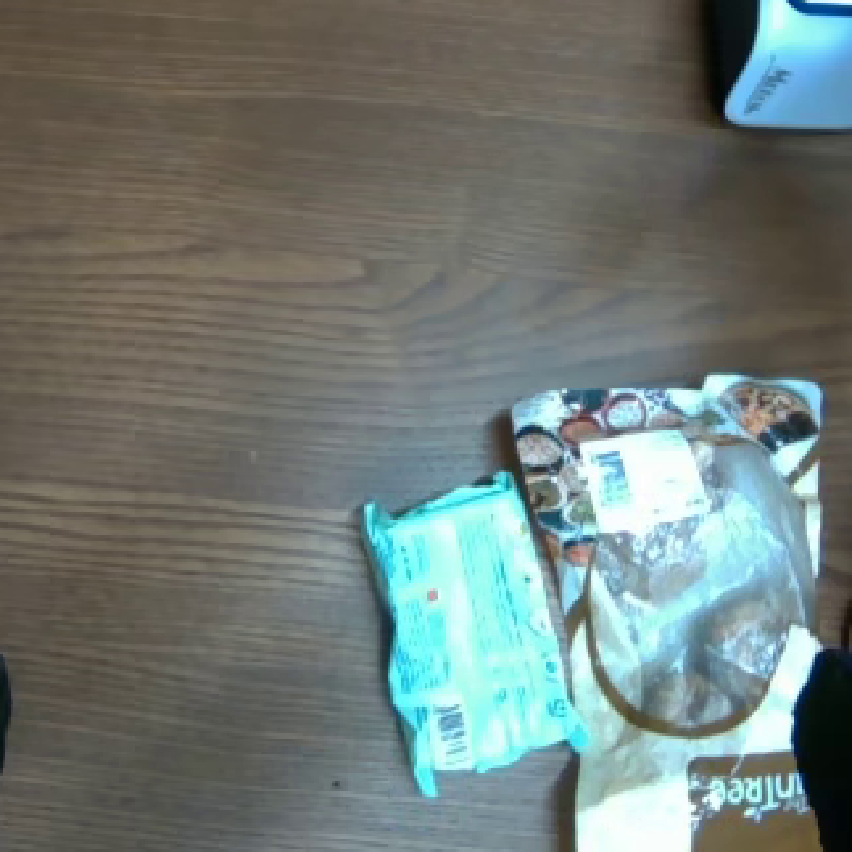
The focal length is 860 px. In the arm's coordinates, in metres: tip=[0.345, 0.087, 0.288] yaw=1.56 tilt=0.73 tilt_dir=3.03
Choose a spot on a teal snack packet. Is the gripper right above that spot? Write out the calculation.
Teal snack packet: at (478, 689)
Where the gripper would land: (330, 633)
Error right in the picture ≈ 0.062 m
Error up in the picture ≈ -0.022 m
Picture right, in the arm's axes = (cos(yaw), sin(yaw)) = (cos(1.56), sin(1.56)) = (0.011, 1.000)
Picture up, in the arm's axes = (-sin(yaw), cos(yaw)) = (-1.000, 0.011)
Move = error right × picture right + error up × picture up = 0.062 × (0.011, 1.000) + (-0.022) × (-1.000, 0.011) = (0.023, 0.062) m
Goal = tip + move = (0.345, 0.087) + (0.023, 0.062) = (0.368, 0.149) m
Distance to move = √(0.023² + 0.062²) = 0.066 m
Lined up (within 0.02 m)? 0.066 ≥ 0.02, so no
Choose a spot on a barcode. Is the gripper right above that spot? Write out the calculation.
Barcode: at (613, 478)
Where the gripper would land: (330, 633)
Error right in the picture ≈ 0.120 m
Error up in the picture ≈ 0.066 m
Picture right, in the arm's axes = (cos(yaw), sin(yaw)) = (cos(1.56), sin(1.56)) = (0.011, 1.000)
Picture up, in the arm's axes = (-sin(yaw), cos(yaw)) = (-1.000, 0.011)
Move = error right × picture right + error up × picture up = 0.120 × (0.011, 1.000) + 0.066 × (-1.000, 0.011) = (-0.065, 0.121) m
Goal = tip + move = (0.345, 0.087) + (-0.065, 0.121) = (0.280, 0.208) m
Distance to move = √((-0.065)² + 0.121²) = 0.137 m
Lined up (within 0.02 m)? 0.137 ≥ 0.02, so no
